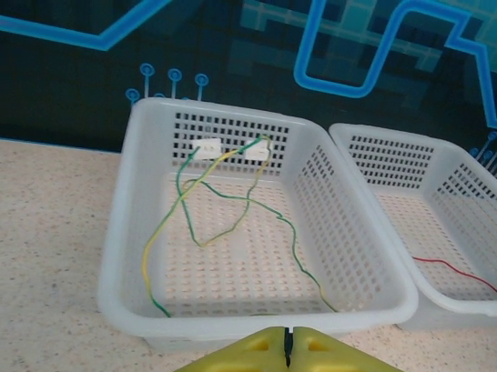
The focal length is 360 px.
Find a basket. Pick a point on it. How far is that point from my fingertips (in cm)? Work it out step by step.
Where the fingertips would meet: at (288, 347), depth ≈ 9.3 cm
Basket: at (214, 288), depth ≈ 38.6 cm
Forward = object depth - fingertip depth = 38.6 - 9.3 = 29.3 cm
Right of the fingertips ≈ -7.7 cm
Down from the fingertips ≈ 4.3 cm
Straight-line distance = √(forward² + right² + down²) = √(29.3² + (-7.7)² + 4.3²) = 30.6 cm
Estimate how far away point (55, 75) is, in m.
0.465
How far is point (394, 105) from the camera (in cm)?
58.2
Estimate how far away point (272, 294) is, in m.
0.401
